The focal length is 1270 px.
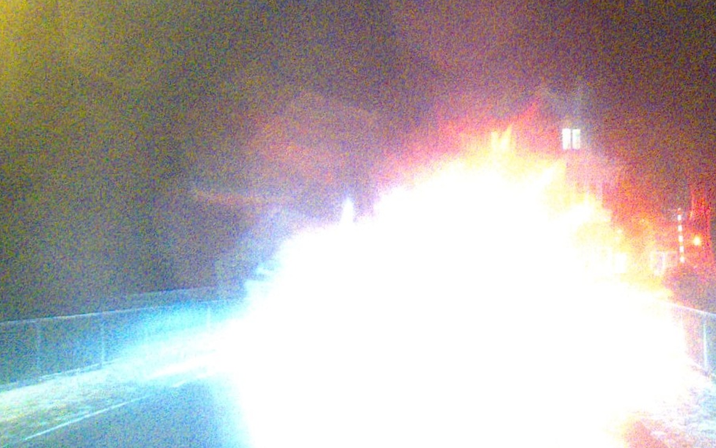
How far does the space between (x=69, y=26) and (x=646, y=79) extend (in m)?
15.2

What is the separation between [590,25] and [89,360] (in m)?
19.5

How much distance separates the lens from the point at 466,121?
243 ft

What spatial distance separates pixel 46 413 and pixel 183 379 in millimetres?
4914

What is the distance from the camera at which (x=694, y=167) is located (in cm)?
3410

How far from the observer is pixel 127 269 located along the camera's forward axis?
1877 inches

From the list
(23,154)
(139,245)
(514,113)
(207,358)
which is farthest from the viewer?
(514,113)

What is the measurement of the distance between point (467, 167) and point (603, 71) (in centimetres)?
3901

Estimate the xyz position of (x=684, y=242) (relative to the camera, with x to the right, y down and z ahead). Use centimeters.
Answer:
(1295, 69, 4938)

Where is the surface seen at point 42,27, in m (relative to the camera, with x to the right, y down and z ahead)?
(-6.25, -3.75, 26.64)

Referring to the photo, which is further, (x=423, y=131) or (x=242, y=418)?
(x=423, y=131)

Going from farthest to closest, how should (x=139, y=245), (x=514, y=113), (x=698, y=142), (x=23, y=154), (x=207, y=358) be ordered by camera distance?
(x=514, y=113) > (x=139, y=245) > (x=698, y=142) > (x=23, y=154) > (x=207, y=358)

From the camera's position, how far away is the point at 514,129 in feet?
240

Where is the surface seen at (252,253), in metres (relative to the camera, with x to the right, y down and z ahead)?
(-6.08, 1.64, 75.94)

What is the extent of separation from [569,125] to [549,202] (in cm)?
442

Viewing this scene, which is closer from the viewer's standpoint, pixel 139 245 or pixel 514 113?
pixel 139 245

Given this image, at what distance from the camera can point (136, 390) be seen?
59.3ft

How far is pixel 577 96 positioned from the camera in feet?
242

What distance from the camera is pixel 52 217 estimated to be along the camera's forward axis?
2734 cm

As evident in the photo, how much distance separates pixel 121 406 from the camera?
1643cm

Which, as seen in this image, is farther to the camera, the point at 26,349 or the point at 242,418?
the point at 26,349

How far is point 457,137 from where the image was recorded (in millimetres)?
74279

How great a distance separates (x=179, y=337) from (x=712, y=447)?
17.0 metres
